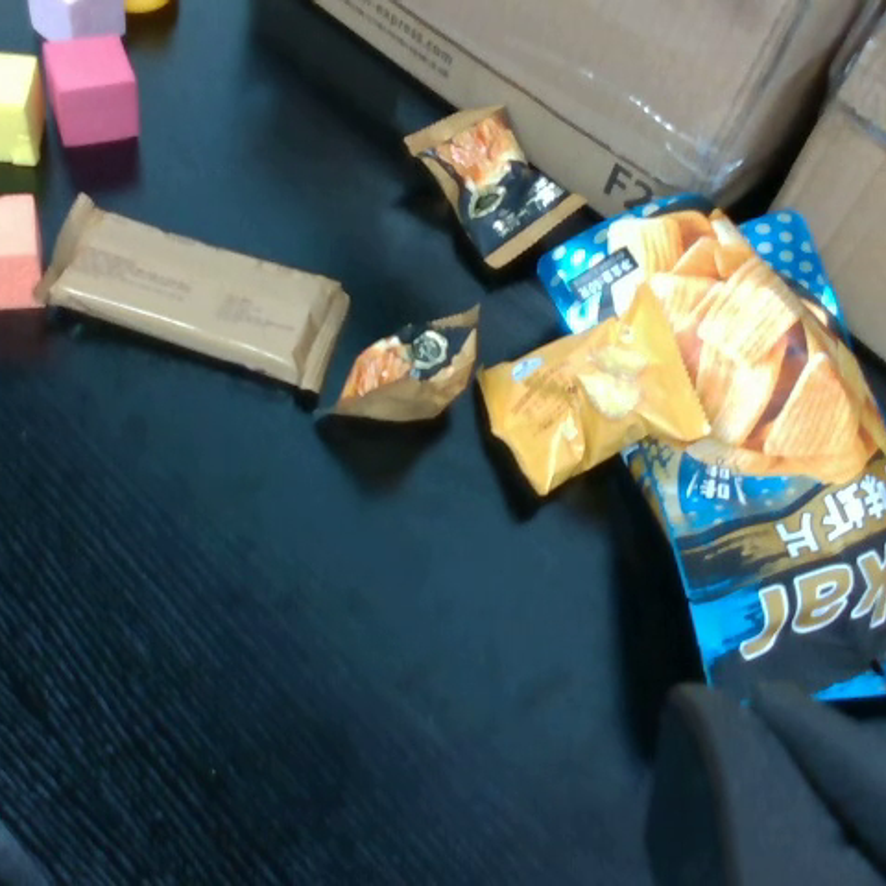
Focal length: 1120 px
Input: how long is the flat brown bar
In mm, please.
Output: 134 mm
